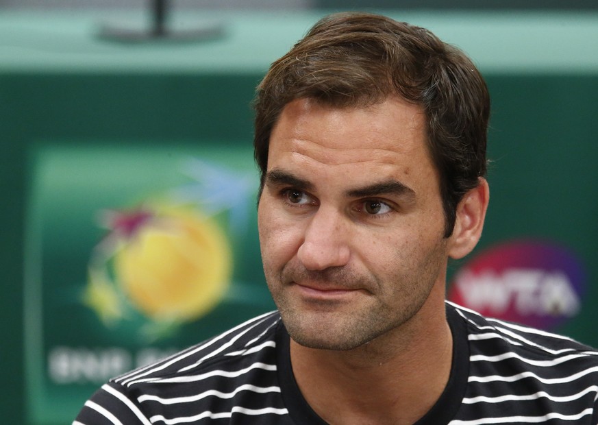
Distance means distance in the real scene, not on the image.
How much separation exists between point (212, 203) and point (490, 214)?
888 millimetres

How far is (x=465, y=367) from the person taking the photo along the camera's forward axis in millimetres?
4207

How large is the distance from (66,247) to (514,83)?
151 cm

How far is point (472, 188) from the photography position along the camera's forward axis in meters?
4.22

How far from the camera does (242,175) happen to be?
603 centimetres

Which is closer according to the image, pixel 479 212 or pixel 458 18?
pixel 479 212

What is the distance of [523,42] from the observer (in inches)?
257

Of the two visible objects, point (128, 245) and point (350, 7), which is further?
point (350, 7)

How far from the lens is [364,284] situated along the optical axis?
146 inches

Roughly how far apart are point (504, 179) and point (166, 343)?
1.19 m

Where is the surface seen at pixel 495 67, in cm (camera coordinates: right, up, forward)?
(63, 46, 613)

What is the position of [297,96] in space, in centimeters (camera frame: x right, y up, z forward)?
(0, 23, 388)

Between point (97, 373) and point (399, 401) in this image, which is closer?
point (399, 401)

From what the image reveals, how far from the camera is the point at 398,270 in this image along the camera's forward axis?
377cm

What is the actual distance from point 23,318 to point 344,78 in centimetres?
260

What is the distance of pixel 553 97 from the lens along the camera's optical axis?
6062mm

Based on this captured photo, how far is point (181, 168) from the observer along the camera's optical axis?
603cm

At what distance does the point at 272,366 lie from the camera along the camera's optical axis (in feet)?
13.7

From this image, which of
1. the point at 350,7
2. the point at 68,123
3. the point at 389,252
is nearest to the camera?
the point at 389,252

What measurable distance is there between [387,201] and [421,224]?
112 mm

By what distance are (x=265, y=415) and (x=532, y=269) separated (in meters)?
2.29

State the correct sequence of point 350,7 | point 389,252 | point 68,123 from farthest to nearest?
point 350,7, point 68,123, point 389,252

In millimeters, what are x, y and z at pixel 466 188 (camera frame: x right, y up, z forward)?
(363, 53, 4168)
